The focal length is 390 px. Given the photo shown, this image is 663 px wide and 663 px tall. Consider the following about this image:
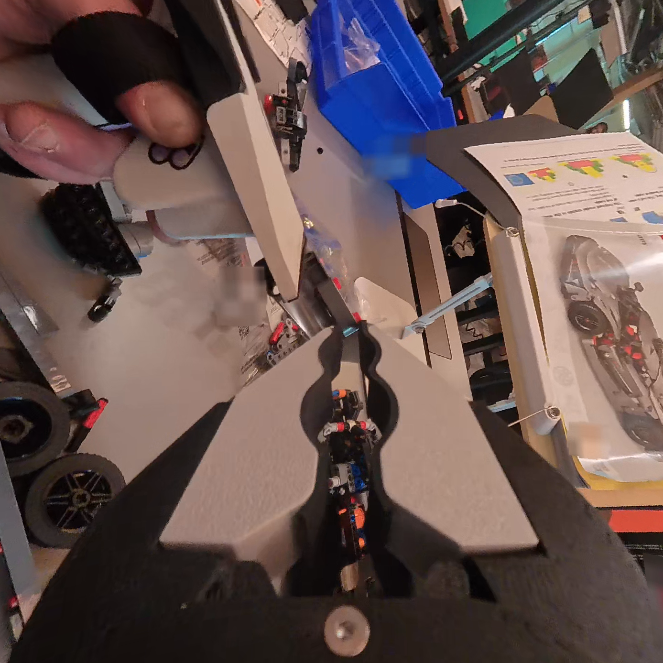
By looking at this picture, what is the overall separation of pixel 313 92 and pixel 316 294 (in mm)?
492

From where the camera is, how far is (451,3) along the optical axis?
2.49 m

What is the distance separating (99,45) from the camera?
0.410 ft

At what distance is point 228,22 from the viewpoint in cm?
14.3

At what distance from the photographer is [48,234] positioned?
0.23 metres

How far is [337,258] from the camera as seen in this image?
0.42 m

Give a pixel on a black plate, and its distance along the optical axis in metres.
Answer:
(91, 228), 0.232 metres

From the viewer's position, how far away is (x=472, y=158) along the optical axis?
49.6cm

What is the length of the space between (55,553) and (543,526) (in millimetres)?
217

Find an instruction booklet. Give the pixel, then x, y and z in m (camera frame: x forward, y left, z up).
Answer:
(636, 313), at (0.361, -0.297, 0.016)

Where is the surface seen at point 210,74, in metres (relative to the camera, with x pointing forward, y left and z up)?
(0.129, 0.037, 0.078)

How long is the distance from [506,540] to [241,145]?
0.427 ft

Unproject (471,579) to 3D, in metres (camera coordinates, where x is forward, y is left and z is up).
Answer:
(0.056, -0.022, -0.039)

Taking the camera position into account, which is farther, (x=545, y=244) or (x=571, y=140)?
(x=571, y=140)

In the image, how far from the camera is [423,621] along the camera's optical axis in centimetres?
4.7

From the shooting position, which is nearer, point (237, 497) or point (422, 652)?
point (422, 652)

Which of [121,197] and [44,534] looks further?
[44,534]

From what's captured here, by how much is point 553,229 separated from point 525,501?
0.41m

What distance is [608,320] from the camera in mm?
357
